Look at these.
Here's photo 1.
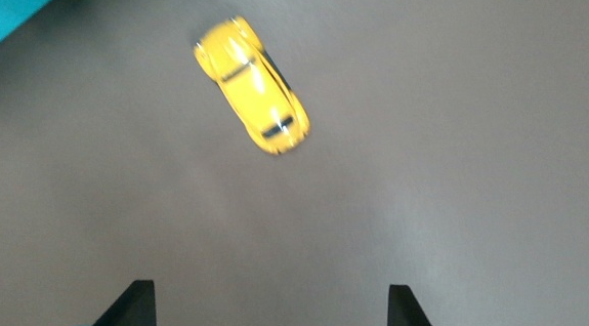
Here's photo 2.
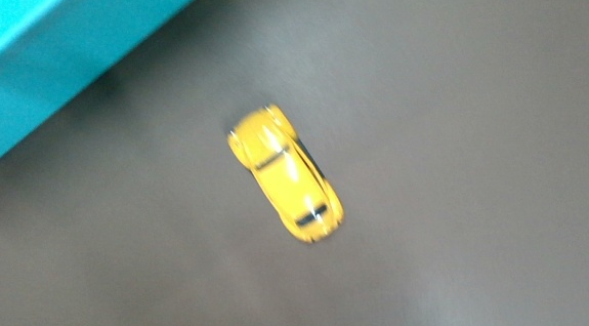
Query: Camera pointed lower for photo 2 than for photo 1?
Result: no
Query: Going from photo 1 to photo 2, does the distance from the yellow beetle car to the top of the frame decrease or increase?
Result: increase
